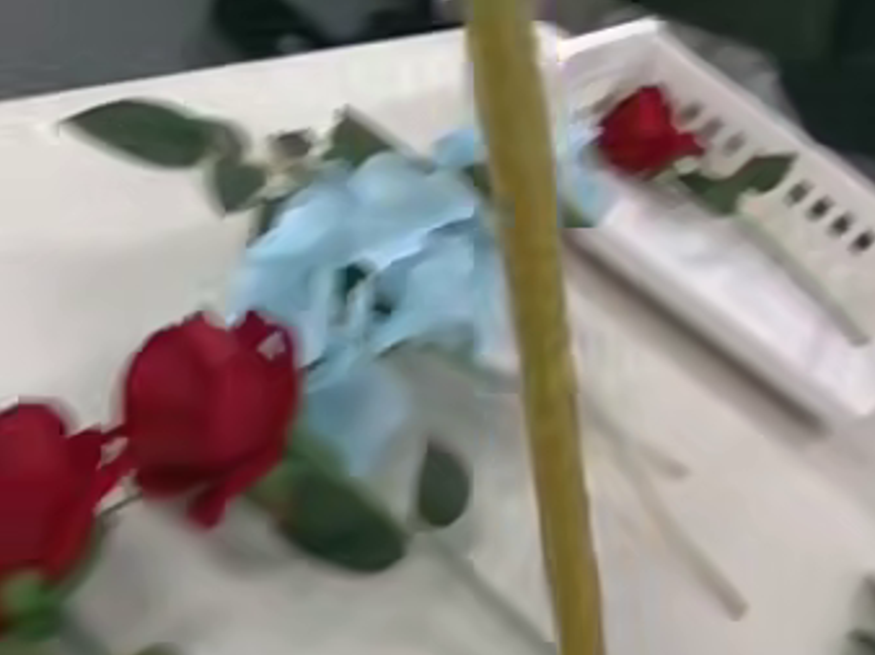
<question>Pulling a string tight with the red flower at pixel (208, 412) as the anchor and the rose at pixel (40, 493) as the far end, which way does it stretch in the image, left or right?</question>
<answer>Left.</answer>
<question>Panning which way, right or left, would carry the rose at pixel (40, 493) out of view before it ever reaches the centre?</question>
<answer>Right.</answer>
